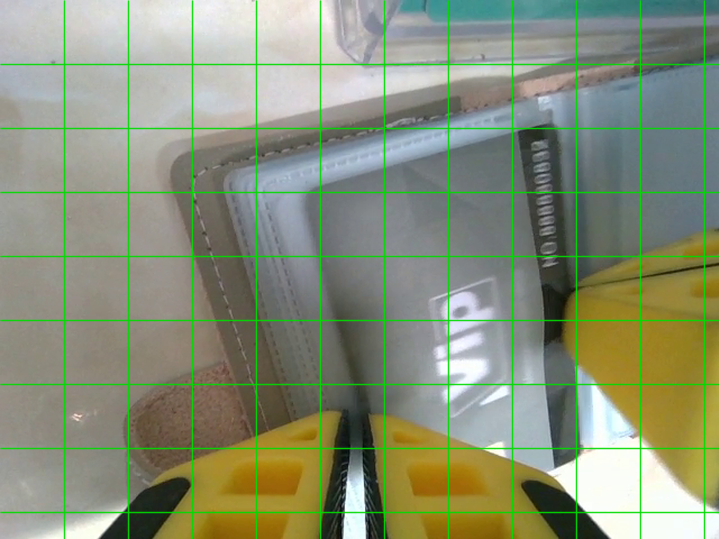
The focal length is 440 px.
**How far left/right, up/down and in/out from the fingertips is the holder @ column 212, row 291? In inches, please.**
left 1.1 inches; up 1.2 inches; forward 0.2 inches

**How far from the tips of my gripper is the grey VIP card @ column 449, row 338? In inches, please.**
1.1 inches

